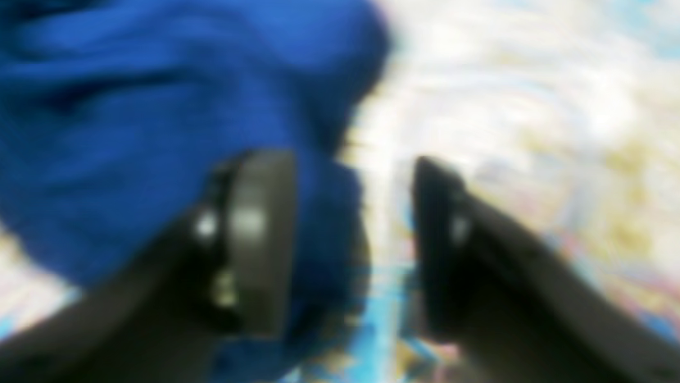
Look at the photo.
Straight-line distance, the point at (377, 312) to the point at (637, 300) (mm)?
They're about 115 mm apart.
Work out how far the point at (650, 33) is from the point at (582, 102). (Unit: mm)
42 mm or so.
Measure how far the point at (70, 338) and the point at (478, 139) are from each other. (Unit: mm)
Roughly 183 mm.
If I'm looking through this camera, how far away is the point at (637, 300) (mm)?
That's 193 mm.
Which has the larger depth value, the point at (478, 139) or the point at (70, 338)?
I'd go with the point at (478, 139).
